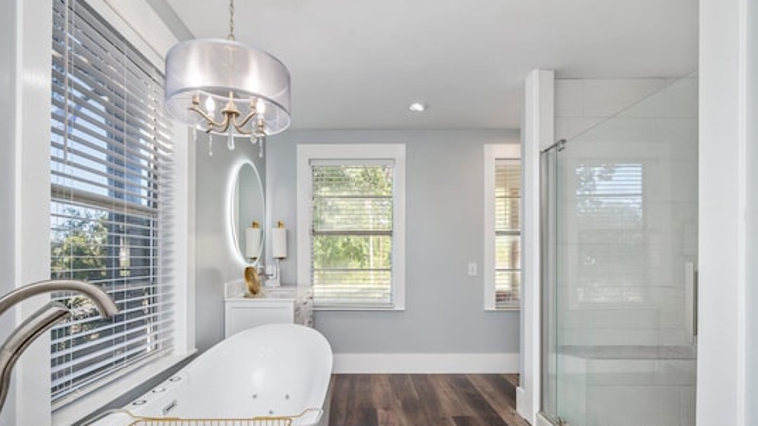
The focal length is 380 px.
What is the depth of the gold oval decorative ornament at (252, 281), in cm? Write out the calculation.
Endpoints: (249, 265), (254, 296)
Physical size ≈ 22.5 cm
Size in pixels = √((254 − 249)² + (296 − 265)²) = 31 px
Depth = focal length × physical size / size in pixels = 380 × 22.5 / 31 = 275.8 cm
